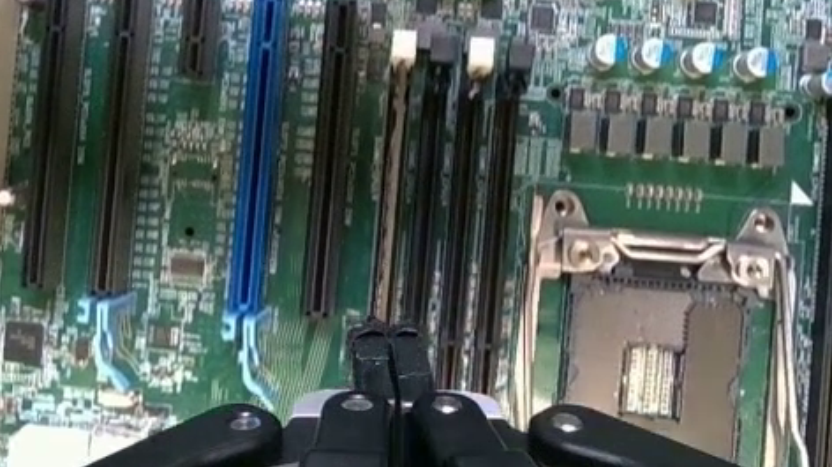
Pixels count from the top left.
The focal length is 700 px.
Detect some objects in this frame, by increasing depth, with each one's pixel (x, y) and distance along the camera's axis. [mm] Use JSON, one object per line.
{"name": "white plastic power connector", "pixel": [480, 48], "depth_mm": 182}
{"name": "white plastic power connector", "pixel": [404, 43], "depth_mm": 184}

